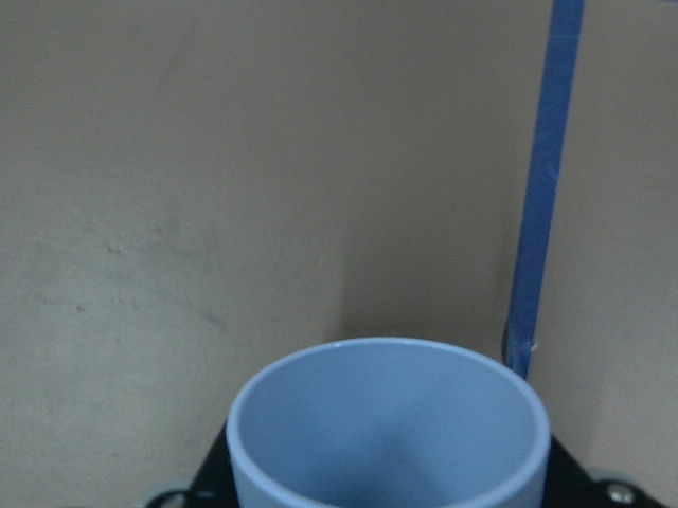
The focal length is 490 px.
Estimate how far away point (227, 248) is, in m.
0.171
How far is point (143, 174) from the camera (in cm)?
16.8
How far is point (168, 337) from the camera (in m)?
0.177
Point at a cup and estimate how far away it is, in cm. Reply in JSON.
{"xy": [389, 439], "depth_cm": 15.8}
